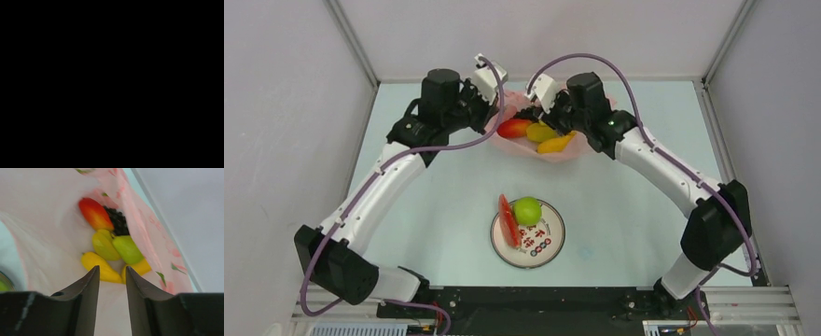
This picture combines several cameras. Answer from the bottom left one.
1. What's the distance between the gripper's fingertips and the yellow banana at (93,259)? (in cm) Format: JSON
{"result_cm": 19.8}
2. What's the horizontal offset of the red fruit at (94,214) from the tool tip in this view? (in cm) Format: JSON Use signs: + is right.
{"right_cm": -4.4}
